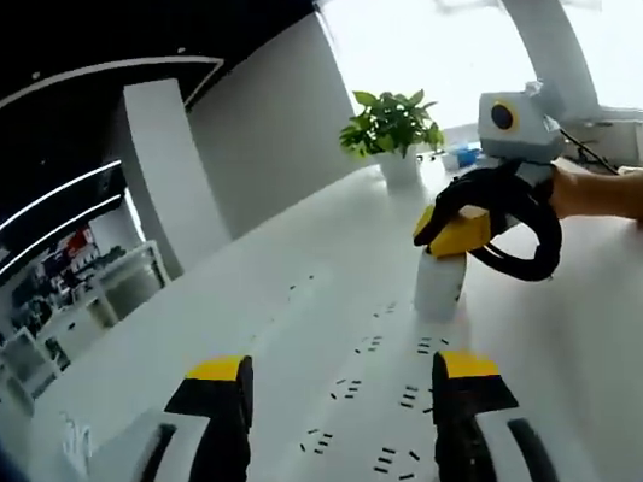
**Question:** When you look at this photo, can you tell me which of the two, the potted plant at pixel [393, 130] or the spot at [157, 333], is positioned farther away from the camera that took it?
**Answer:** The potted plant at pixel [393, 130].

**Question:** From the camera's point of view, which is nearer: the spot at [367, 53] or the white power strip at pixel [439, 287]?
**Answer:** The white power strip at pixel [439, 287].

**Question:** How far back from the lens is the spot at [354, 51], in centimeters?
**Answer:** 189.8 centimeters.

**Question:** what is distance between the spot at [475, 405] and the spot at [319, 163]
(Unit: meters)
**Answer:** 2.613 meters.

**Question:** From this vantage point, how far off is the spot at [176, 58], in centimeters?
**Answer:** 184.0 centimeters.

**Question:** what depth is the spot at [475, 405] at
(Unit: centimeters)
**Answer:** 6.1 centimeters.

